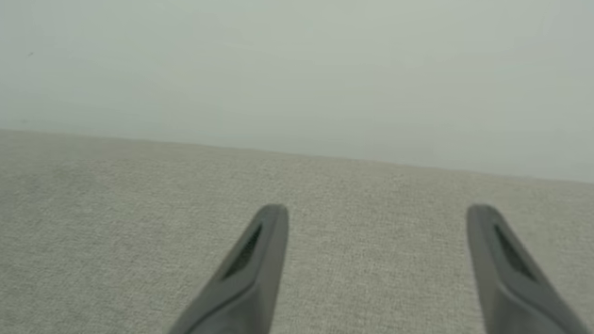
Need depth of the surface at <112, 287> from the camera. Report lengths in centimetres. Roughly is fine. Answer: 31 cm
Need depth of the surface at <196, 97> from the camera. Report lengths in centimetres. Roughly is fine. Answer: 67 cm
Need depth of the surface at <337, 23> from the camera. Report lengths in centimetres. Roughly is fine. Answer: 57 cm
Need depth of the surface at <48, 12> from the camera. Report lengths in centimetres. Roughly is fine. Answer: 68 cm
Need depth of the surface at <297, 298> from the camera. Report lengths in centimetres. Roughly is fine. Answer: 28 cm
